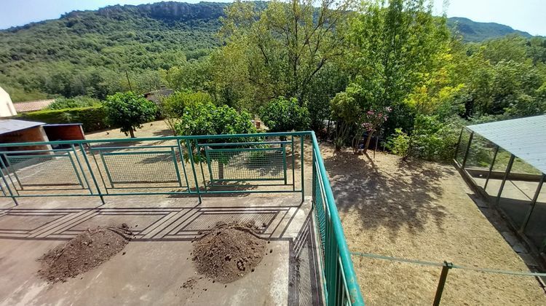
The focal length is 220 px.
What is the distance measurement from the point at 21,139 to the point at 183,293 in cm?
1404

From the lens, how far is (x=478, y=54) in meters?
15.9

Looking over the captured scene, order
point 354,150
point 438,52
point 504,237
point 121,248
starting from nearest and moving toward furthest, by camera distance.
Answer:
point 121,248, point 504,237, point 438,52, point 354,150

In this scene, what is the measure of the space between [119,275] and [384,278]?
4064mm

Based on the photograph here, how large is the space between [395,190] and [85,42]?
89580 mm

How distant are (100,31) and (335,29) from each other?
99128mm

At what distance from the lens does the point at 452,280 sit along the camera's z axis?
3.90 metres

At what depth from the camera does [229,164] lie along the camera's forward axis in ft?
14.1

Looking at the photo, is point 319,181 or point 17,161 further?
point 17,161

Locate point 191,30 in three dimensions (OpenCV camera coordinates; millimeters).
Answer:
(-28714, -43135, 79062)

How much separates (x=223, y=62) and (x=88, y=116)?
13.2 m

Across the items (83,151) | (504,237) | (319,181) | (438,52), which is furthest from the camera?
(438,52)

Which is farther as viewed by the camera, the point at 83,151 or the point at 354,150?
the point at 354,150

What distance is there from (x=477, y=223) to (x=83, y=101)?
151 ft

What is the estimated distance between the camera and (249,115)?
636 cm

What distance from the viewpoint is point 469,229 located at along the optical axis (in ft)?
16.8

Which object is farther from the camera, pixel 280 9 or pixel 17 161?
pixel 280 9

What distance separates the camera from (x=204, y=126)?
5.85 m

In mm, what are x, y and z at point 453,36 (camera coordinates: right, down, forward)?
(12546, -8053, 15500)

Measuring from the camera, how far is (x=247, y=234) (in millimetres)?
3102

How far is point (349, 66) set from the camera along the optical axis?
10.0 metres

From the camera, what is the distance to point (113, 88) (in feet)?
149

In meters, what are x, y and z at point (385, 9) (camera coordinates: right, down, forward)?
(3.50, -4.45, 6.95)
